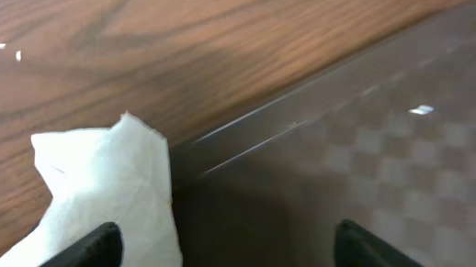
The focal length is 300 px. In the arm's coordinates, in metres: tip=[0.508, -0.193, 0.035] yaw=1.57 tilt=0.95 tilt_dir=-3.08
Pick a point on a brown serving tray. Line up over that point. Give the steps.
Brown serving tray: pixel (331, 157)
Where the gripper would land: (233, 250)
Error right in the picture ≈ 0.047 m
Error up in the picture ≈ 0.041 m
Picture right, in the arm's axes = (cos(yaw), sin(yaw)) = (cos(1.57), sin(1.57)) = (0.001, 1.000)
Picture up, in the arm's axes = (-sin(yaw), cos(yaw)) = (-1.000, 0.001)
Move = error right × picture right + error up × picture up = 0.047 × (0.001, 1.000) + 0.041 × (-1.000, 0.001) = (-0.041, 0.047) m
Goal = tip + move = (0.508, -0.193) + (-0.041, 0.047) = (0.467, -0.146) m
Distance to move = √((-0.041)² + 0.047²) = 0.062 m
Lined up before moving (within 0.02 m)? 0.062 ≥ 0.02, so no
